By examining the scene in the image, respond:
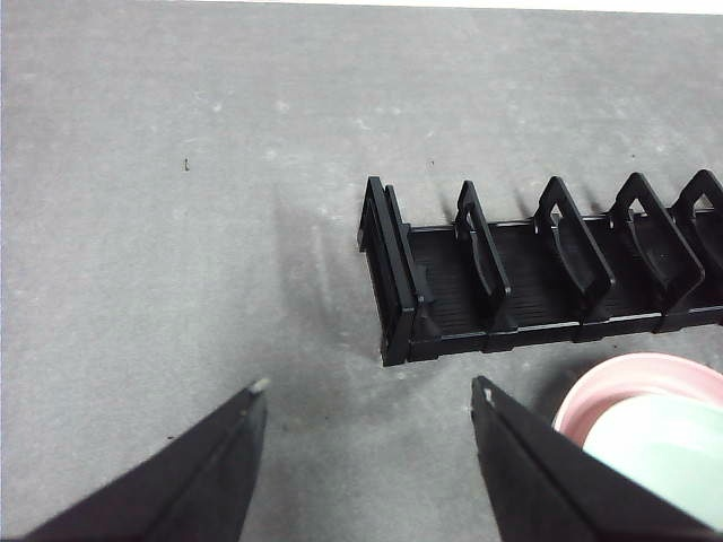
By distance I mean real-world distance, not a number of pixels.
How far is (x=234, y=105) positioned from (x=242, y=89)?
2.8 centimetres

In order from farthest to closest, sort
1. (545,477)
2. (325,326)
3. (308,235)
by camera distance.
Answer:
(308,235)
(325,326)
(545,477)

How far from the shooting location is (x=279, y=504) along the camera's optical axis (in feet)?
1.048

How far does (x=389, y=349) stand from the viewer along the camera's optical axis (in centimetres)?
36.4

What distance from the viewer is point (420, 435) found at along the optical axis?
0.355 meters

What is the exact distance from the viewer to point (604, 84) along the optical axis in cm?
63.3

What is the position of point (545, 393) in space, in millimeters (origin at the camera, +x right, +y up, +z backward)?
(131, -91, -385)

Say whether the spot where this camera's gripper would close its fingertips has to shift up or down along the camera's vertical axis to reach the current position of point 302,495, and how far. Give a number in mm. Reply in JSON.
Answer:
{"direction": "down", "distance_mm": 111}

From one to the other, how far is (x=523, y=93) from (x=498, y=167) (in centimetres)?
13.9

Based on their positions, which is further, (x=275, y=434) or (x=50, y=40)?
(x=50, y=40)

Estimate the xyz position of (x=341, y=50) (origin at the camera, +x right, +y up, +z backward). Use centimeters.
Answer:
(-3.4, 26.3, -61.1)

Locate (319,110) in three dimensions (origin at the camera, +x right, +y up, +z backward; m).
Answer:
(-0.054, 0.171, -0.542)

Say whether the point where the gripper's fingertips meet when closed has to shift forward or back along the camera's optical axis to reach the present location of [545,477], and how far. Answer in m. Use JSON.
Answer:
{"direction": "back", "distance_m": 0.043}

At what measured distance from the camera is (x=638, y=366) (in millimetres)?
372

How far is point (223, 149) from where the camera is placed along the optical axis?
19.34 inches

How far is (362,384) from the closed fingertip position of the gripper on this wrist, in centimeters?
25.4

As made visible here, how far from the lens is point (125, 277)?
39.9 cm

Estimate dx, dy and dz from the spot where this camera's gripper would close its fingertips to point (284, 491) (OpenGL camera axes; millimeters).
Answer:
(-55, -109, -201)

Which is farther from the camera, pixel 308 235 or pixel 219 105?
pixel 219 105

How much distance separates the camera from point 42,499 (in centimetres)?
30.5

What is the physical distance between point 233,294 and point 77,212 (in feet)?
0.504

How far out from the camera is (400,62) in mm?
609

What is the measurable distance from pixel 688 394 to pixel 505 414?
13.84 inches

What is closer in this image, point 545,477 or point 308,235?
point 545,477

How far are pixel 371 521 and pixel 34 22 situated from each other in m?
0.627

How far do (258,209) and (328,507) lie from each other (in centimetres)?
25.3

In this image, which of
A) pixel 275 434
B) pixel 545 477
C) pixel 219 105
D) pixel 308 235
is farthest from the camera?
pixel 219 105
